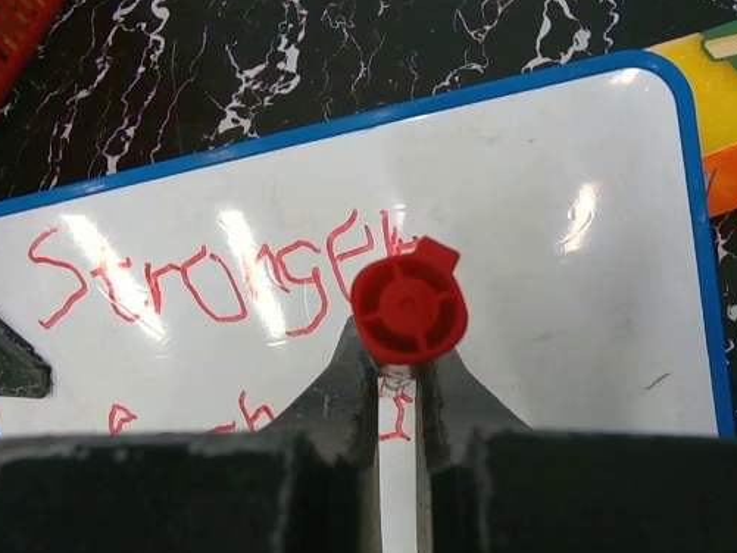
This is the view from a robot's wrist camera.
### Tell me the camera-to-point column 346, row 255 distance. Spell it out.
twenty-two centimetres

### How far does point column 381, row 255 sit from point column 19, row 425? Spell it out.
seventeen centimetres

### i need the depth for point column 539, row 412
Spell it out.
twenty-one centimetres

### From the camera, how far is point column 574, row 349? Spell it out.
twenty-one centimetres

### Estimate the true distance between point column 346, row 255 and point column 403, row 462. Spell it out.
nine centimetres

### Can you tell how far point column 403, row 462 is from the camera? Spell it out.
twenty-three centimetres

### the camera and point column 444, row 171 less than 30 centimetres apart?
yes

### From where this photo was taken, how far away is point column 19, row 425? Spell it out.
twenty-five centimetres

